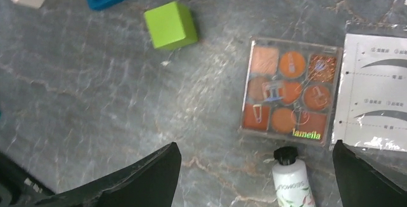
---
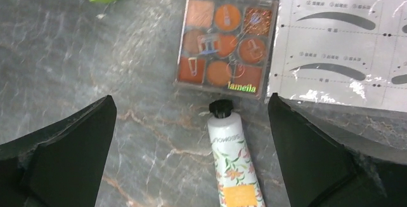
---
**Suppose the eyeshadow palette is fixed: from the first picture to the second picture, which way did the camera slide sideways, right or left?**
Right

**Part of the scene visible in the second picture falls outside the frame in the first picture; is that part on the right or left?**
Right

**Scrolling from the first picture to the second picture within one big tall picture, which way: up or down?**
Down

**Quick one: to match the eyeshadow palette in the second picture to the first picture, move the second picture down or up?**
Down

